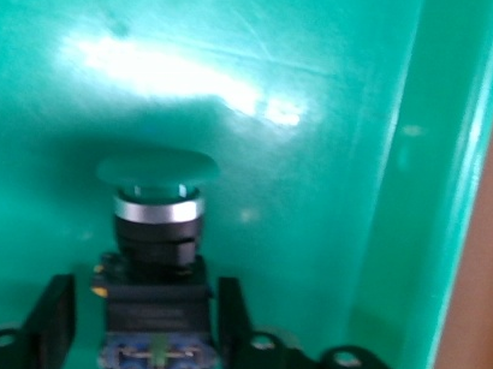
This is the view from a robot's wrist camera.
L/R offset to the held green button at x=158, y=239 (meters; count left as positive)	-0.004
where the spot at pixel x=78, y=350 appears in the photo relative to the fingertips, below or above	below
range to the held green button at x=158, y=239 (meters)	0.146
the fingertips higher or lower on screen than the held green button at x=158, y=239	lower
